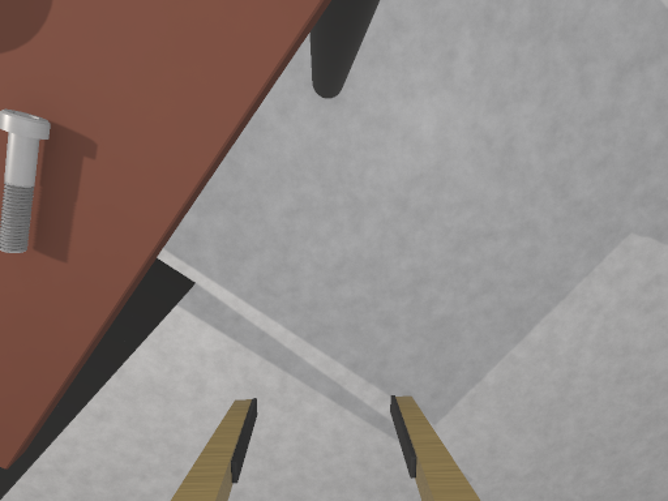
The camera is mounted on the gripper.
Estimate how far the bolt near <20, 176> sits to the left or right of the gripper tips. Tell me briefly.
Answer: Just about 0.26 meters left.
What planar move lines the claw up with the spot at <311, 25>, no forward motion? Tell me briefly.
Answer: Adjust 0.01 meters left and 0.22 meters up.
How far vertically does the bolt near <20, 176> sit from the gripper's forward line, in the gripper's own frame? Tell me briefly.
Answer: A correction of 0.08 meters up.
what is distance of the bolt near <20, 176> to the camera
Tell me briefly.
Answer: The depth is 0.29 meters.
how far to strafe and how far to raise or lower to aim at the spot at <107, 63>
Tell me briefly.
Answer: Adjust 0.18 meters left and 0.18 meters up.
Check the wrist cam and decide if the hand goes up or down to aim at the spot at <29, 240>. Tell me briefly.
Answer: Should be up.
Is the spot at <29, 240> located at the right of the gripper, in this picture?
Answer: No.
